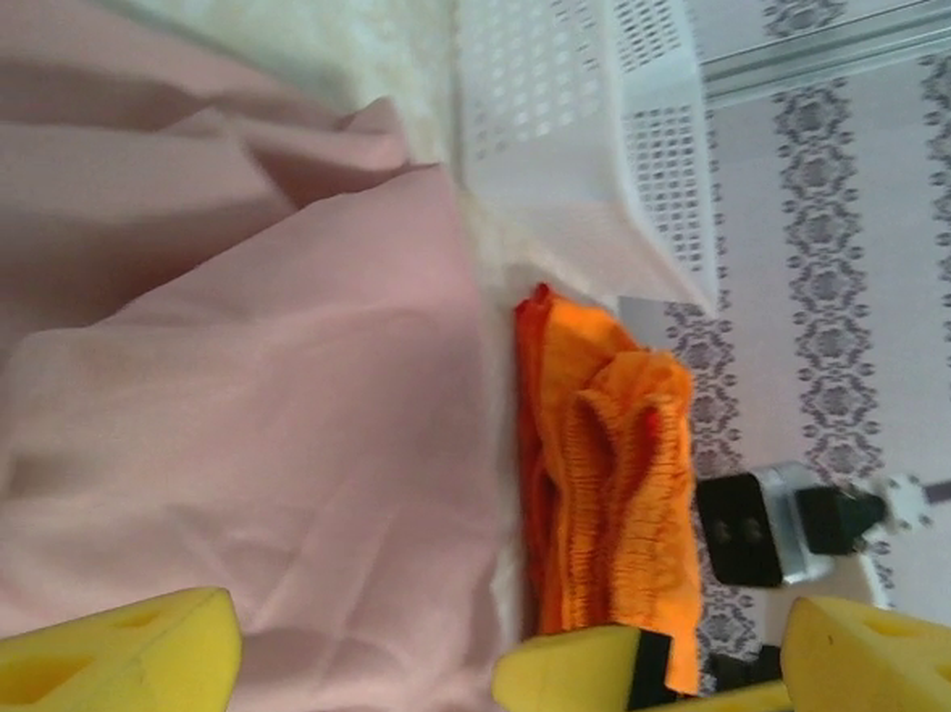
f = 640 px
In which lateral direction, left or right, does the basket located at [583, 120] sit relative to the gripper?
right

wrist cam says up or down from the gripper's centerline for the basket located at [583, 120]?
up

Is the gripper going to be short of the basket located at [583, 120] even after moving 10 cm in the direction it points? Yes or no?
yes

